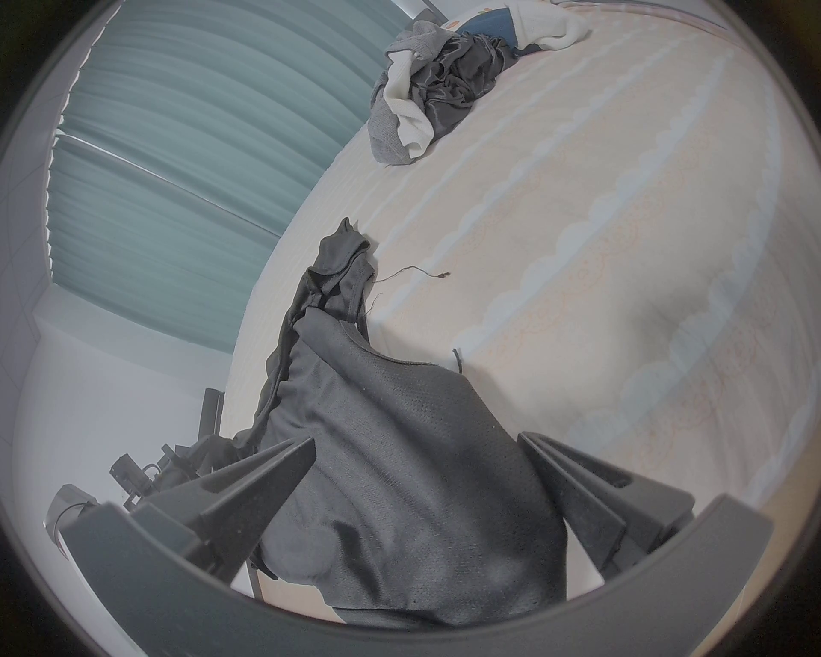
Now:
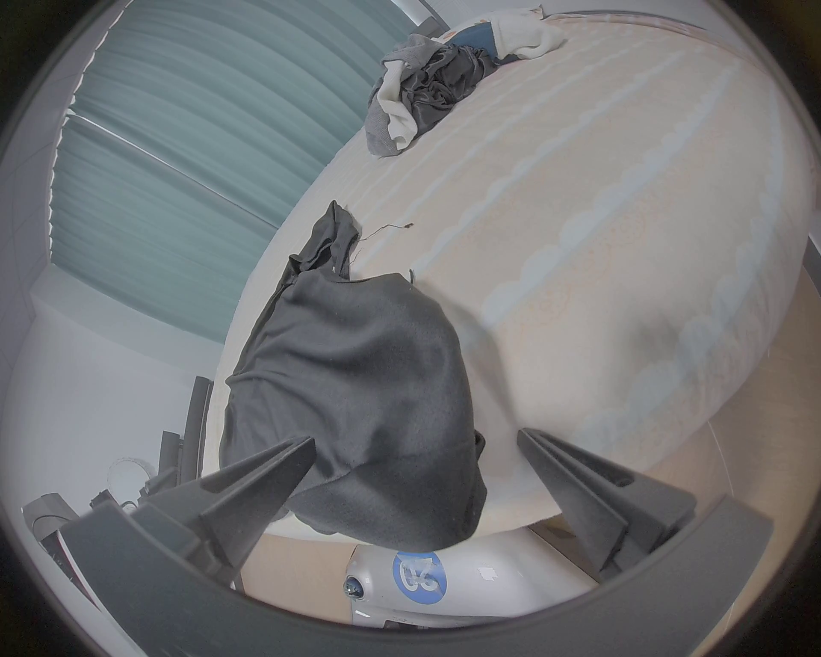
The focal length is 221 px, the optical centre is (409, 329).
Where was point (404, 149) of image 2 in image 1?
[419, 157]
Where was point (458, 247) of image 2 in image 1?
[523, 328]
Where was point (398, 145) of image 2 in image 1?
[411, 153]
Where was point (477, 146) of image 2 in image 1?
[525, 164]
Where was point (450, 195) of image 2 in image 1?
[499, 236]
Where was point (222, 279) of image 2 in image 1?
[226, 290]
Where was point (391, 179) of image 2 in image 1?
[408, 198]
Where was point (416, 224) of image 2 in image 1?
[453, 274]
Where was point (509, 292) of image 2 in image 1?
[598, 417]
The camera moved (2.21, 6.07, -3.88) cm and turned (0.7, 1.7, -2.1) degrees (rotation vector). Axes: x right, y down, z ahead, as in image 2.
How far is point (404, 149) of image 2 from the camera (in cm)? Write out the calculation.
Match in image 1: (419, 157)
Lens distortion: too large to triangulate
Estimated depth ≈ 29.8 cm
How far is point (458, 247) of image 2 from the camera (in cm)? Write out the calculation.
Match in image 1: (523, 328)
Lens distortion: small
With the camera's turn undone = (523, 328) rotated by (-0.7, -1.7, 2.1) degrees = (515, 335)
Disparity in y = 335 - 247 = 88 px
Pixels from centre = 335 - 329 = 6 px
Depth = (focal length * move down - pixels from centre * move ahead) / disparity = (221 * 6.07 - 6 * (-3.88)) / 88 = (1341.47 - (-23.28)) / 88 = 1364.75 / 88 = 15.5 cm
